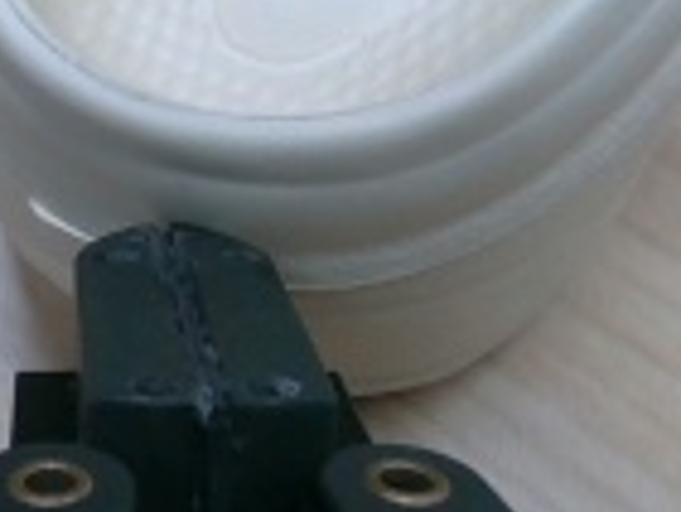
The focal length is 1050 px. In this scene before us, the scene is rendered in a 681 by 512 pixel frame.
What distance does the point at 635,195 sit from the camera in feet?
0.535

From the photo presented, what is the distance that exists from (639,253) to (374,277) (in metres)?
0.068

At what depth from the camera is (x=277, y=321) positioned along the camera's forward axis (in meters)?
0.085

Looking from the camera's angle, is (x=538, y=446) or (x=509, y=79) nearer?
(x=509, y=79)

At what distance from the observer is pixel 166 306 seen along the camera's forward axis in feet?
0.287

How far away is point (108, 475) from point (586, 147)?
58 mm

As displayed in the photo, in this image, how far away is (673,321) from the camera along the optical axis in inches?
6.04

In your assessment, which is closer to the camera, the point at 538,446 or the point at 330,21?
the point at 330,21

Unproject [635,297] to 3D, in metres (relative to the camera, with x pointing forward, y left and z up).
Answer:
(0.154, -0.038, -0.006)

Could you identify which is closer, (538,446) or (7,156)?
(7,156)

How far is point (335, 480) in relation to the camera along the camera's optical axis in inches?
2.87

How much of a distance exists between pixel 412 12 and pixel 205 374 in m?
0.050

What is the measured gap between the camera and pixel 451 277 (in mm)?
105

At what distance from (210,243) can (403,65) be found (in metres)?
0.027

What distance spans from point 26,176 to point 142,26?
2.1 cm

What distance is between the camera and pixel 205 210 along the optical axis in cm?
9.7

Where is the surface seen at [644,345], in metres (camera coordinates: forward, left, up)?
(0.151, -0.038, -0.012)

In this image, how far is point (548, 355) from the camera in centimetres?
14.8

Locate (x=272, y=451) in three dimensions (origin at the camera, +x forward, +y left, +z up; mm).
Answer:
(76, 5, -14)

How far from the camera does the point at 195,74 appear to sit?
4.26 inches

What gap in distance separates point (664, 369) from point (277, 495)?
8.5cm
